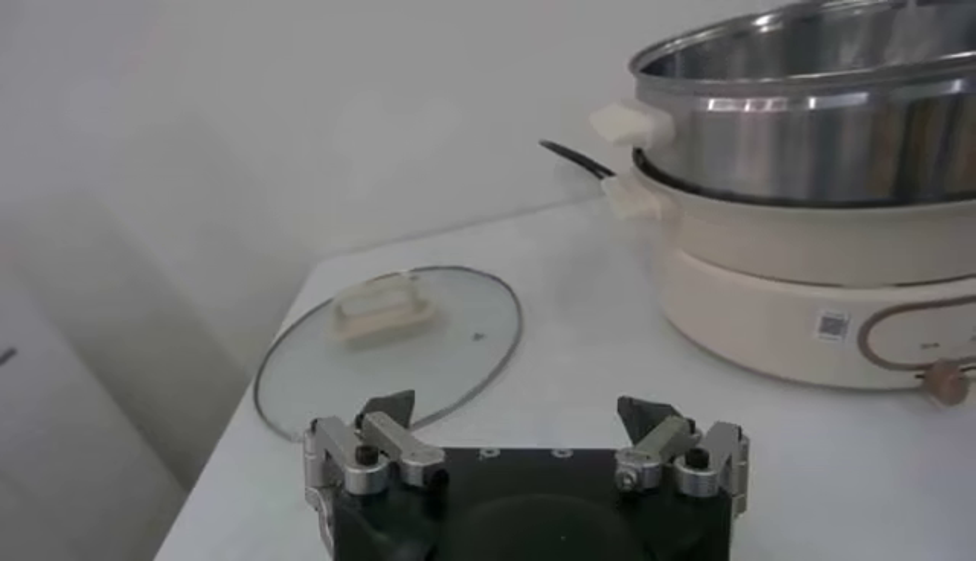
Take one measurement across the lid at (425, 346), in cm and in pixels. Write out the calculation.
Actual span ≈ 27.5 cm
Edges: (256, 378), (521, 328)
Span in the image = √((521 − 256)² + (378 − 328)²) = 270 px
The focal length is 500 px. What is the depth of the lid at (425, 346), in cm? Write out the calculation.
Depth = focal length × actual span ÷ span in the image = 500 × 27.5 ÷ 270 = 50.9 cm
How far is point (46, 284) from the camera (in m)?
0.733
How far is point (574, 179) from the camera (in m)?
0.703
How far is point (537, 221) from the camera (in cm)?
69.0
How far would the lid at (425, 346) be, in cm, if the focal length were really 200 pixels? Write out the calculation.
Depth = focal length × actual span ÷ span in the image = 200 × 27.5 ÷ 270 = 20.4 cm
